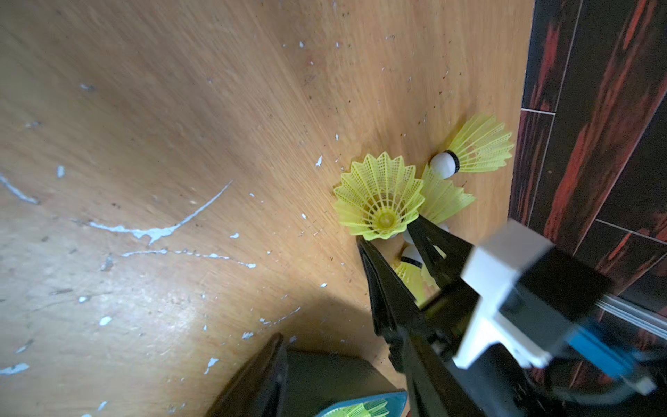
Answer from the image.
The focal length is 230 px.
How far does the TCP still need to travel forward to reach the level of the neon yellow-green shuttlecock located at [445, 198]? Roughly is fine.
=> 6 in
quick check: the neon yellow-green shuttlecock located at [445, 198] left or right of the tool tip
=> right
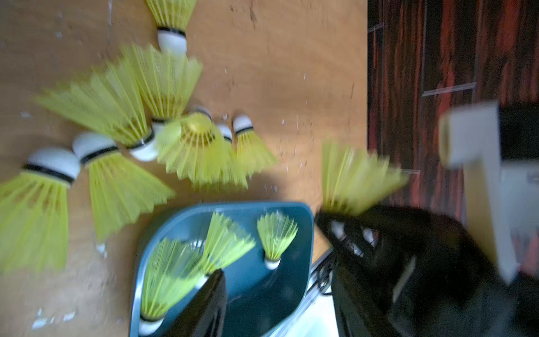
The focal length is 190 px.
How far does the TCP still need to travel forward to reach the level of the neon yellow-green shuttlecock located at [360, 179]? Roughly is fine.
=> 3 in
quick check: the neon yellow-green shuttlecock located at [360, 179] left or right of the tool tip
=> right
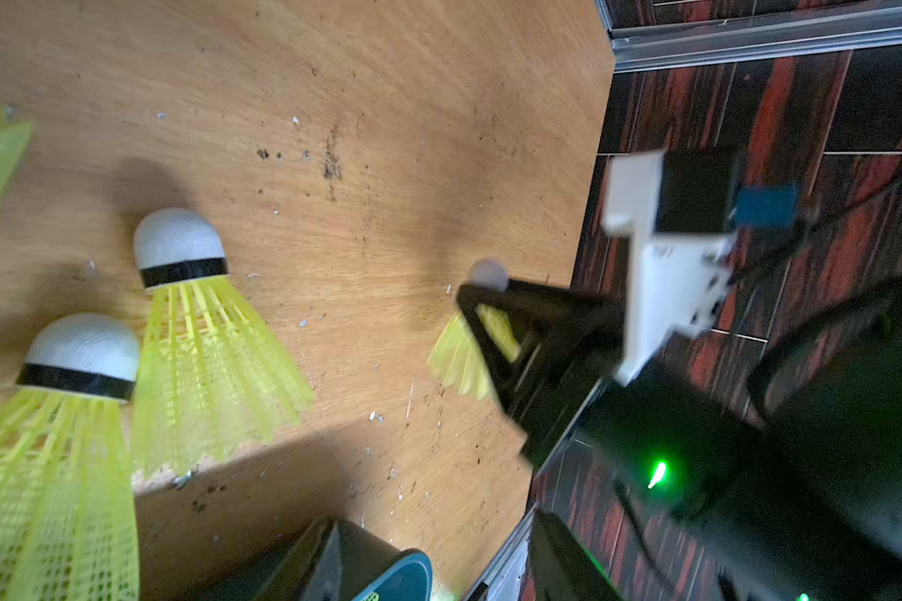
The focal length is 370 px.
How far does the TCP still need to travel forward to reach the level of the neon yellow-green shuttlecock located at [455, 361]? Roughly is fine.
=> 5 in
quick check: the neon yellow-green shuttlecock located at [455, 361] left or right of the tool tip
=> right
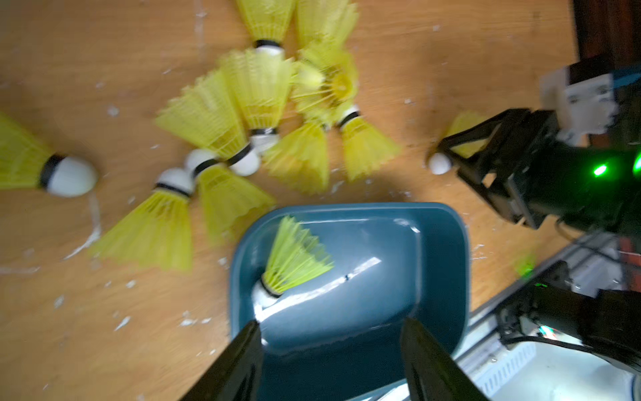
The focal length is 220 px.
How far does the TCP still need to travel forward to reach the level of the neon yellow-green shuttlecock located at [326, 18]? Roughly is fine.
=> 8 in
